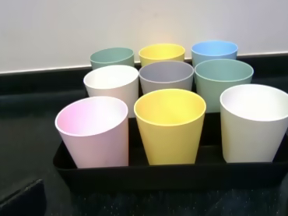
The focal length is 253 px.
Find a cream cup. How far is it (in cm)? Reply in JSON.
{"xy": [257, 123], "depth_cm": 22.8}
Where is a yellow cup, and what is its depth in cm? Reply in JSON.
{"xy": [170, 125], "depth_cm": 23.4}
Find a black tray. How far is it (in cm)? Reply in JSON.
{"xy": [173, 176], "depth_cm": 26.4}
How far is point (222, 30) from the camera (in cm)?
44.7
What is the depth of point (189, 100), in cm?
28.3
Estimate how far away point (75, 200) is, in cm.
28.3
